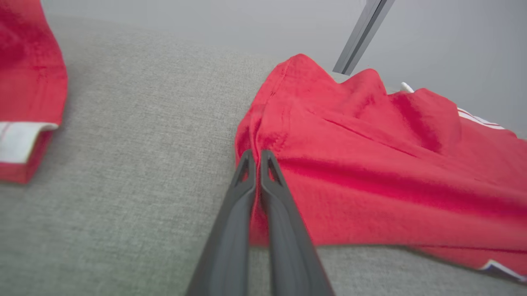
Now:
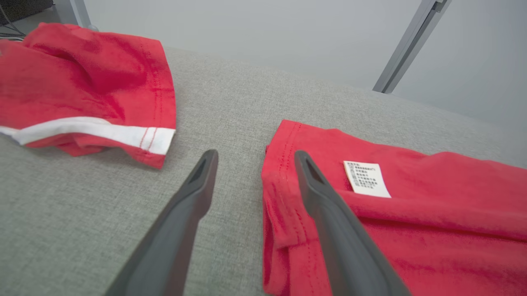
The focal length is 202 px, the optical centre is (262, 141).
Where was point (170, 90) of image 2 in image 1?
[60, 68]
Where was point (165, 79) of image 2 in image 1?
[50, 52]
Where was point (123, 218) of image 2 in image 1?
out of view
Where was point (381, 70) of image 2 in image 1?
[342, 51]
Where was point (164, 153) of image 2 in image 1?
[23, 160]
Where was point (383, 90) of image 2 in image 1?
[343, 71]
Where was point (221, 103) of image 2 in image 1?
[141, 85]
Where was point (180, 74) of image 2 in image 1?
[92, 49]
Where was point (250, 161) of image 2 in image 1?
[169, 162]
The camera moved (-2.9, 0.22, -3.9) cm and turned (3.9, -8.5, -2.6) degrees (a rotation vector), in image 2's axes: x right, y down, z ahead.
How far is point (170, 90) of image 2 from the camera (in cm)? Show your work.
Match in image 1: (60, 68)
Lens distortion: too large to triangulate
Depth ≈ 19.6 cm
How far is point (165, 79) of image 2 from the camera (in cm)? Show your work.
Match in image 1: (50, 52)
Lens distortion: too large to triangulate
Depth ≈ 19.5 cm
